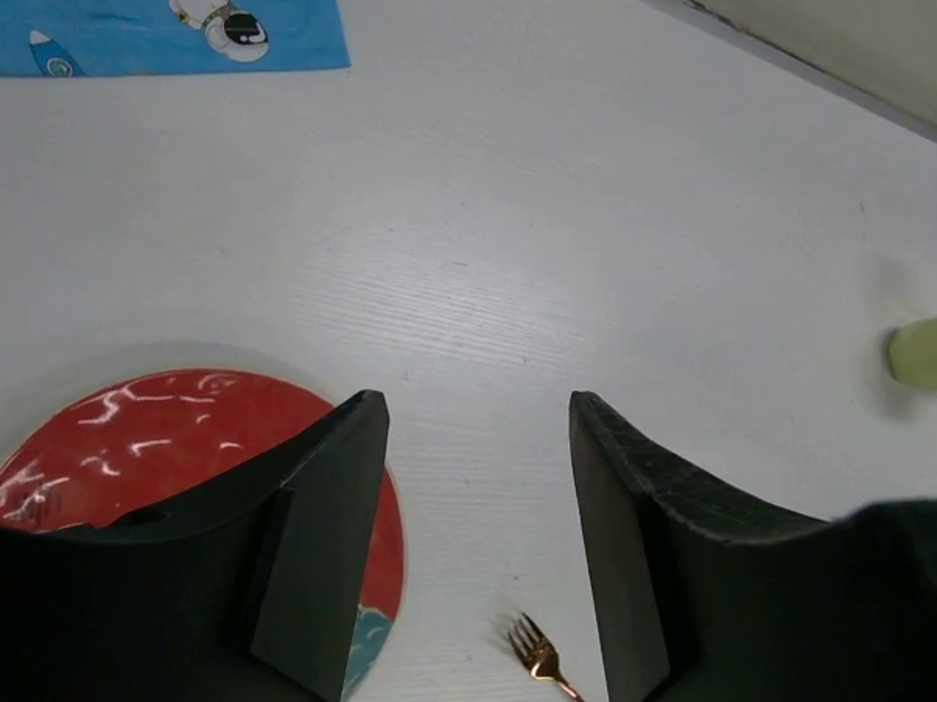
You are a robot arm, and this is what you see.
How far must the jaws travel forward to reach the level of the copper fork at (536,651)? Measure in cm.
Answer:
1 cm ahead.
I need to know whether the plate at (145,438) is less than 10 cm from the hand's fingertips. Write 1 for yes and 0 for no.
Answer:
0
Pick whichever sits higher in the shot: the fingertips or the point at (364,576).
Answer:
In the shot, the fingertips appear higher than the point at (364,576).
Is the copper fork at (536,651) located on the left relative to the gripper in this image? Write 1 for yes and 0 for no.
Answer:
0
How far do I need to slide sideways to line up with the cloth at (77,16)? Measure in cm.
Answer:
Just about 22 cm to the left.
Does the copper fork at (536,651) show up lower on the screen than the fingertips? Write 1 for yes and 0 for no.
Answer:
1.
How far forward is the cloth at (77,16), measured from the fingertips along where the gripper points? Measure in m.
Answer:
0.26 m from the fingertips.
